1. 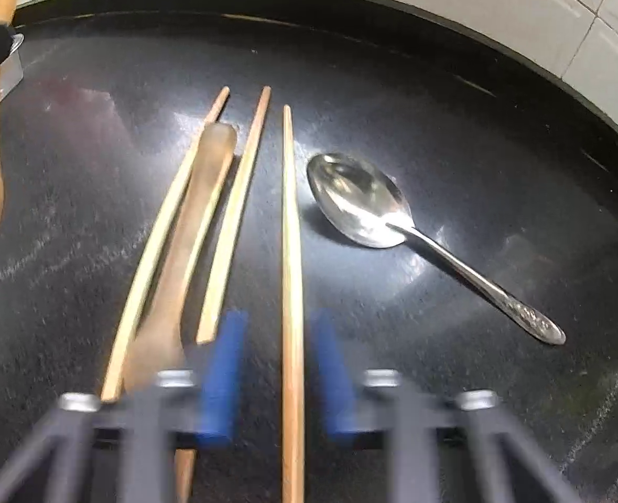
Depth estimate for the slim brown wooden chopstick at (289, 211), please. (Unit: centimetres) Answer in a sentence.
The distance from the camera to the slim brown wooden chopstick at (289, 211) is 15.0 cm.

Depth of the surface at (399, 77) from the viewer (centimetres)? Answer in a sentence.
The camera sees the surface at (399, 77) at a depth of 20.3 cm.

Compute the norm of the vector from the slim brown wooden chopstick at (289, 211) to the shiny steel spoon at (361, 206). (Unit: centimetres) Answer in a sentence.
As the crow flies, the slim brown wooden chopstick at (289, 211) to the shiny steel spoon at (361, 206) is 3.4 cm.

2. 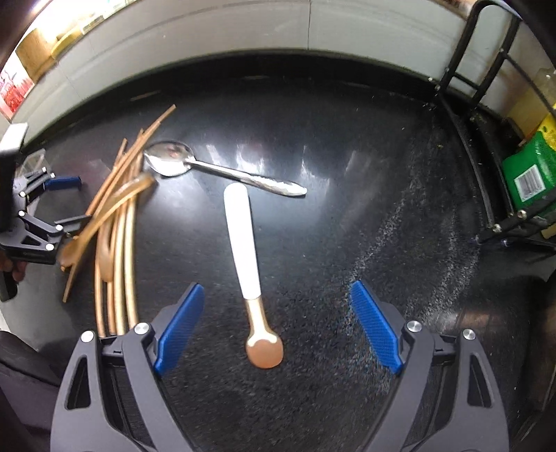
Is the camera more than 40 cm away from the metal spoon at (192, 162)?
No

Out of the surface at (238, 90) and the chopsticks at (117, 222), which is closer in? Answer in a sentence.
When the surface at (238, 90) and the chopsticks at (117, 222) are compared by distance to the camera, the closer is the chopsticks at (117, 222).

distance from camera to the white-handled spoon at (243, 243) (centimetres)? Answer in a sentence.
The distance from the camera to the white-handled spoon at (243, 243) comes out to 16.1 cm.

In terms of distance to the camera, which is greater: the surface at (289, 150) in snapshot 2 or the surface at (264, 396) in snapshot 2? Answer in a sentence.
Of the surface at (289, 150) in snapshot 2 and the surface at (264, 396) in snapshot 2, the camera is farther from the surface at (289, 150) in snapshot 2.

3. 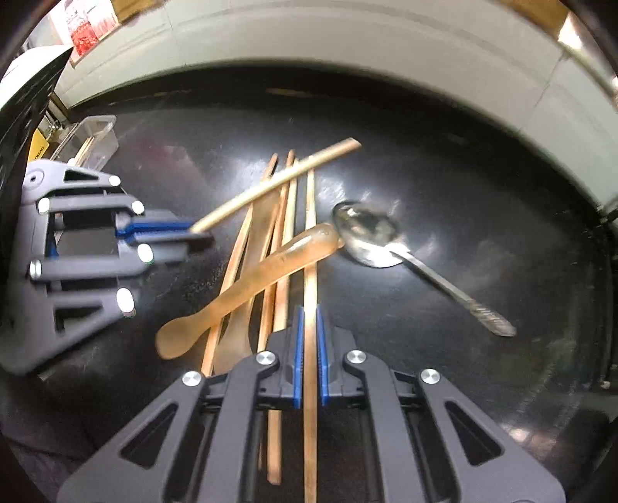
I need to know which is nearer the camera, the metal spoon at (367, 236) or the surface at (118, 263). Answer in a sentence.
Of the metal spoon at (367, 236) and the surface at (118, 263), the lower depth value goes to the surface at (118, 263).

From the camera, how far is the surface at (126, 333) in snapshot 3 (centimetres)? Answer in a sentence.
The surface at (126, 333) in snapshot 3 appears at a camera distance of 14.3 cm.

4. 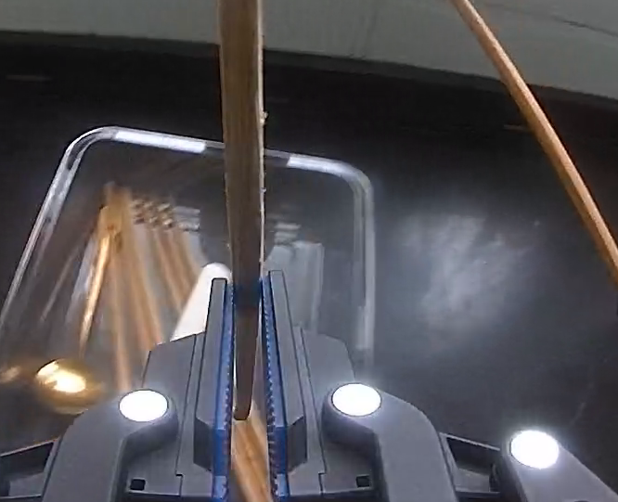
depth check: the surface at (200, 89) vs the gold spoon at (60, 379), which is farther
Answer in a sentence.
Of the surface at (200, 89) and the gold spoon at (60, 379), the more remote from the camera is the surface at (200, 89).

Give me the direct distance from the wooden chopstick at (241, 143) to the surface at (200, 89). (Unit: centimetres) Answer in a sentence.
The distance separating the wooden chopstick at (241, 143) and the surface at (200, 89) is roughly 40.0 cm.

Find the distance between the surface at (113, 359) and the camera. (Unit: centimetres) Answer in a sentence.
The camera depth at the surface at (113, 359) is 33.5 cm.

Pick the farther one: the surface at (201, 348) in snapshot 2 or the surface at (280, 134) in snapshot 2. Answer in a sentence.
Comparing how far the surface at (201, 348) in snapshot 2 and the surface at (280, 134) in snapshot 2 are from the camera, the farther is the surface at (280, 134) in snapshot 2.

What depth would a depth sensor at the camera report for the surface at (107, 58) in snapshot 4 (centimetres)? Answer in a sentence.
From the lens, the surface at (107, 58) in snapshot 4 is about 43.9 cm away.

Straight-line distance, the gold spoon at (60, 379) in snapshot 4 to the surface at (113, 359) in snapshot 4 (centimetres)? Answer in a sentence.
A string stretched from the gold spoon at (60, 379) in snapshot 4 to the surface at (113, 359) in snapshot 4 would measure 3.9 cm.

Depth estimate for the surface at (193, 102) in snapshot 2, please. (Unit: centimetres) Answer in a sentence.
From the look of it, the surface at (193, 102) in snapshot 2 is 22.9 cm from the camera.

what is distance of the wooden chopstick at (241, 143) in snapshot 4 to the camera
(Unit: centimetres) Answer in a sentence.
Relative to the camera, the wooden chopstick at (241, 143) in snapshot 4 sits at a depth of 9.6 cm.

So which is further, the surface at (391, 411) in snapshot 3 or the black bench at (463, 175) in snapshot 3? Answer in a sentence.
Between the surface at (391, 411) in snapshot 3 and the black bench at (463, 175) in snapshot 3, the greater distance from the camera belongs to the black bench at (463, 175) in snapshot 3.

